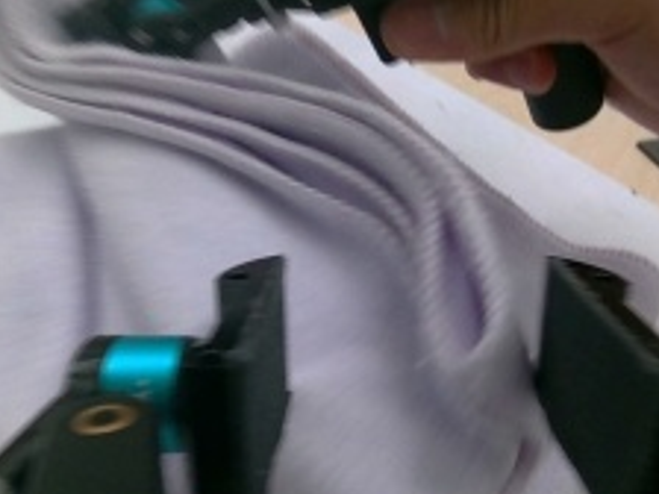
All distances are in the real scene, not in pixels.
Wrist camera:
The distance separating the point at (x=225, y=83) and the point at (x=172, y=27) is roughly 19 millimeters.
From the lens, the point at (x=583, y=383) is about 91 millimeters away.
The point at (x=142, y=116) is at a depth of 172 millimeters.
